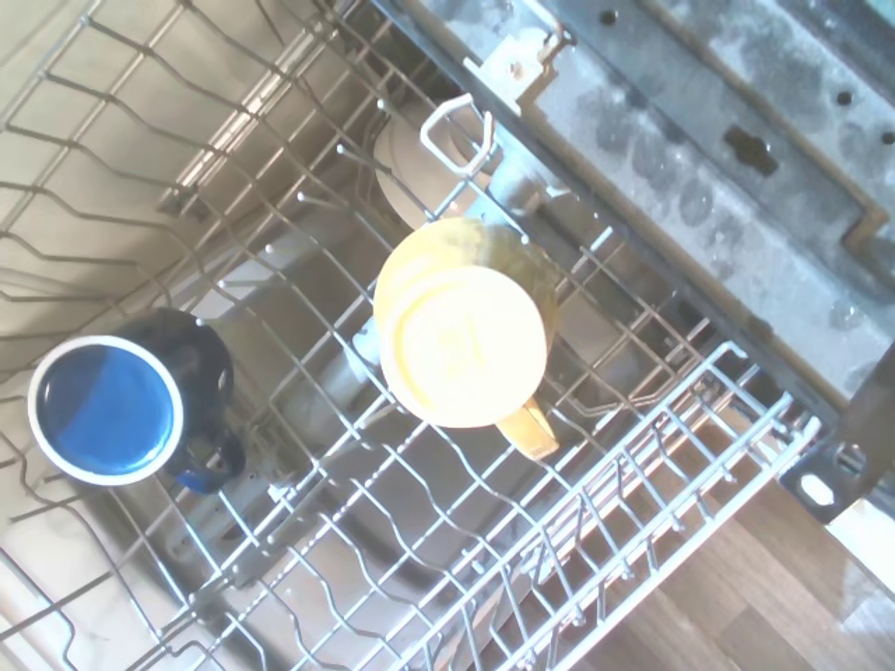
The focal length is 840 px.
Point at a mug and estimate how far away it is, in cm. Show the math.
Position in the image: (126, 401)
Opposite edges: (121, 325), (142, 478)
Size in the image = √((142 - 121)² + (478 - 325)²) = 154 px
Real size ≈ 8.9 cm
Depth = focal length × real size / size in the image = 840 × 8.9 / 154 = 48.5 cm
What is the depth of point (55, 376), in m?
0.474
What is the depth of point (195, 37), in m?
0.476
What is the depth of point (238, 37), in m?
0.503
